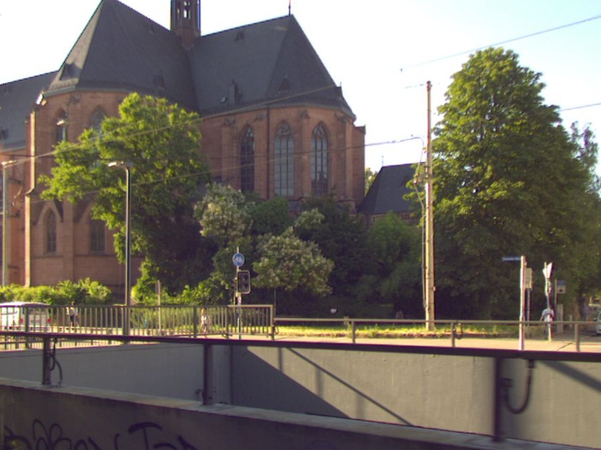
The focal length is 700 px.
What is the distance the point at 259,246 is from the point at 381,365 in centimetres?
1572

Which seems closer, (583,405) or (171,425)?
(583,405)

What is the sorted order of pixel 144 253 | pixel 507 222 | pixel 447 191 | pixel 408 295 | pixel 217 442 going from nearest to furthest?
pixel 217 442 < pixel 507 222 < pixel 447 191 < pixel 408 295 < pixel 144 253

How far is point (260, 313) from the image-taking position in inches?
1786

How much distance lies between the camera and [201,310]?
46.5 metres

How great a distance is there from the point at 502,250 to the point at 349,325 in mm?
10542

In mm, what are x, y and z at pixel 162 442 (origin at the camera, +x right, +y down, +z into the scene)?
(-2662, 4063, 12997)

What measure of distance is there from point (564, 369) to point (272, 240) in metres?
20.2

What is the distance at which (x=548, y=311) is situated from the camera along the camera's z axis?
39.4m

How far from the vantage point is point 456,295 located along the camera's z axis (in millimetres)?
41563

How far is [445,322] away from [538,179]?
10.9 metres

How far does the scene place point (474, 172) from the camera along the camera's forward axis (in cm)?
4074

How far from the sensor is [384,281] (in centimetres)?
5296

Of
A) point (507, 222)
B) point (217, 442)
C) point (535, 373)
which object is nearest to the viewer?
point (217, 442)

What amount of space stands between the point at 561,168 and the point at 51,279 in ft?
138

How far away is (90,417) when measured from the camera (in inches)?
467

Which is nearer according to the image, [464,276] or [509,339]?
[464,276]

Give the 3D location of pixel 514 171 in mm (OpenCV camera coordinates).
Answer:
(11949, -2820, 41338)

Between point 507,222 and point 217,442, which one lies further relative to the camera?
point 507,222

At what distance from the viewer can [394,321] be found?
4640 cm

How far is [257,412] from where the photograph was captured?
1412 cm

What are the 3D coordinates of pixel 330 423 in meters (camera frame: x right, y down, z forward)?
(0.56, 3.64, 13.04)

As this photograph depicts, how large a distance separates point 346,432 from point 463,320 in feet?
112
